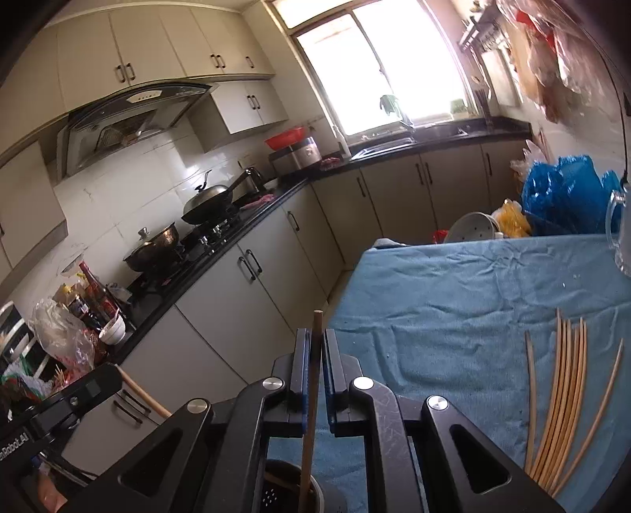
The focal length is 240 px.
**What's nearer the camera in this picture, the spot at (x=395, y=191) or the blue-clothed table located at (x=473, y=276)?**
Of the two, the spot at (x=395, y=191) and the blue-clothed table located at (x=473, y=276), the one nearest the camera is the blue-clothed table located at (x=473, y=276).

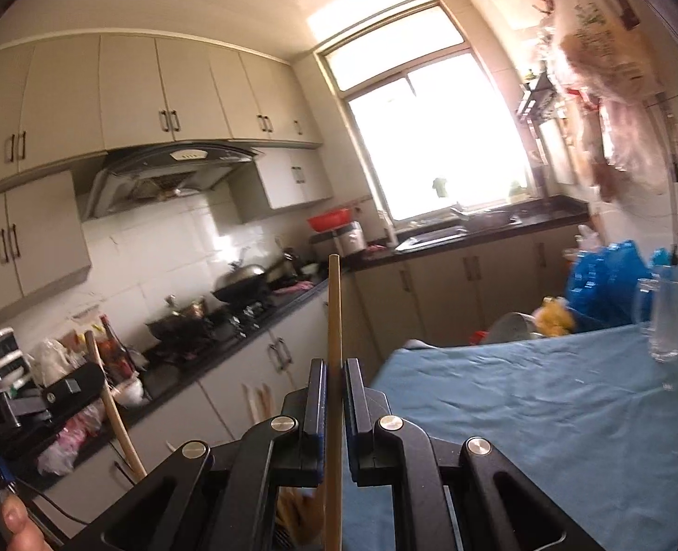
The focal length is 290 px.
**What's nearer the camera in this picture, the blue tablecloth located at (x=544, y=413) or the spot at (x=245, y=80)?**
Of the two, the blue tablecloth located at (x=544, y=413) and the spot at (x=245, y=80), the one nearest the camera is the blue tablecloth located at (x=544, y=413).

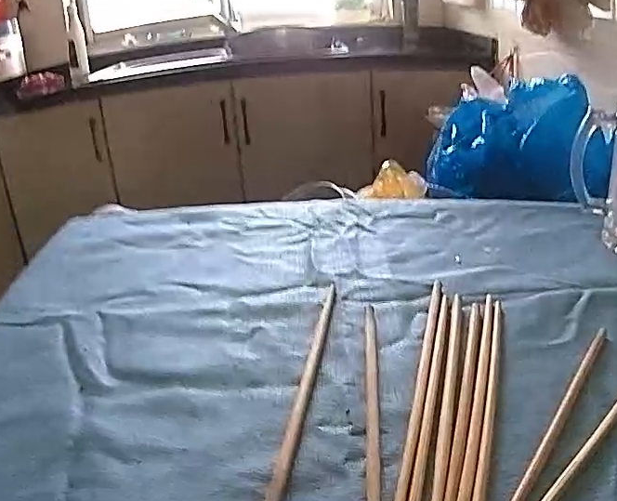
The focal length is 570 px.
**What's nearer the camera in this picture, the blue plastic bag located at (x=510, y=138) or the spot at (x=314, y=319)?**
Of the two, the blue plastic bag located at (x=510, y=138) and the spot at (x=314, y=319), the one nearest the camera is the spot at (x=314, y=319).

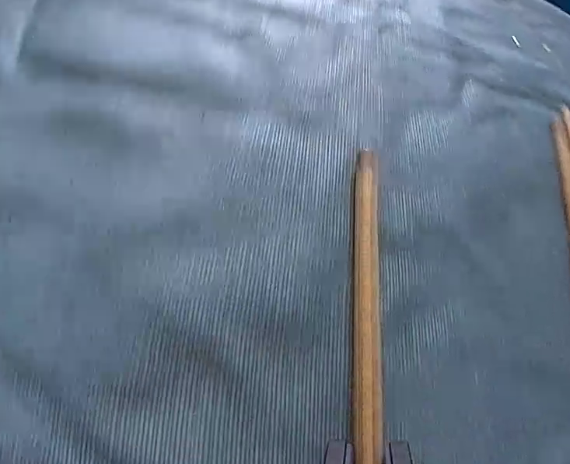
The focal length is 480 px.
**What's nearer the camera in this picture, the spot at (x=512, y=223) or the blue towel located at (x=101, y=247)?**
Of the two, the spot at (x=512, y=223) and the blue towel located at (x=101, y=247), the one nearest the camera is the blue towel located at (x=101, y=247).

